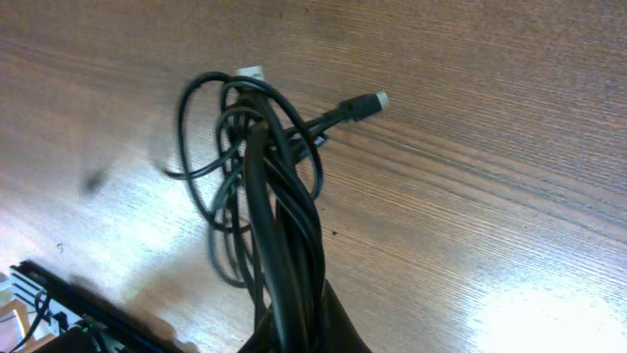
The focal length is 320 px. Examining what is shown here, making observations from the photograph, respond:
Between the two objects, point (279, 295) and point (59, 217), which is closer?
point (279, 295)

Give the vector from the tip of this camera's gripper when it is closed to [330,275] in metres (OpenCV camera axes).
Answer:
(0.019, 0.058, 0.202)

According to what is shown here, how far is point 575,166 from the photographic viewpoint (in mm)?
206

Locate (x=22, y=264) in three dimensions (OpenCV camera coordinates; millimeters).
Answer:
(-481, 147, 525)

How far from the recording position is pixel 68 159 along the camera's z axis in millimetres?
413

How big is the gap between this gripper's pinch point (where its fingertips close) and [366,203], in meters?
0.180

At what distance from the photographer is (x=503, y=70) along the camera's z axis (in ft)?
0.689

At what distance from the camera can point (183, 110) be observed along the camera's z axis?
32.1cm

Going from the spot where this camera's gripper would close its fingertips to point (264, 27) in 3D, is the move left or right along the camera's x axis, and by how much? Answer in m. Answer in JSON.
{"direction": "left", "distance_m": 0.039}

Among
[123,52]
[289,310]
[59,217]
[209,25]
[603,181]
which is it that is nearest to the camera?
[289,310]

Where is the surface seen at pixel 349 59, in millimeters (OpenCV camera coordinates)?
(30, -90, 247)

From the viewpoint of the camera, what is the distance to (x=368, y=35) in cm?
23.7

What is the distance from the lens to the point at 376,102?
0.806ft

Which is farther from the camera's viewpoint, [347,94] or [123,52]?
[123,52]

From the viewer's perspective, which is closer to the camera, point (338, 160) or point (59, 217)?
point (338, 160)

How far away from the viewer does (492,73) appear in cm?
21.3

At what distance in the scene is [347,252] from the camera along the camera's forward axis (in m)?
0.285

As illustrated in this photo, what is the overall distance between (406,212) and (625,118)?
0.480 feet

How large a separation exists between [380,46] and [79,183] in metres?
0.412

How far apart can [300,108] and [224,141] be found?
0.087m

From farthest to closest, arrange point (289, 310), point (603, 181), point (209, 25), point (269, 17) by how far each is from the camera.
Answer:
point (209, 25), point (269, 17), point (603, 181), point (289, 310)

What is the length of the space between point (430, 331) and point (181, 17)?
36.2 cm

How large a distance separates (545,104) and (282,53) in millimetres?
195

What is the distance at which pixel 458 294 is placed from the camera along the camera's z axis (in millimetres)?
255

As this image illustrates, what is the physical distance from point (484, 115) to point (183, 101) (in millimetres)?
269

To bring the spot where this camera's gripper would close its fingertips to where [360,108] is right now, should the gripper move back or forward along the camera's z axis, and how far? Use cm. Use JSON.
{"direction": "forward", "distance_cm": 15.5}

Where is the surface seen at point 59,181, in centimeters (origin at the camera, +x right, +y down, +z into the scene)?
(-34.5, 0.9, 43.2)
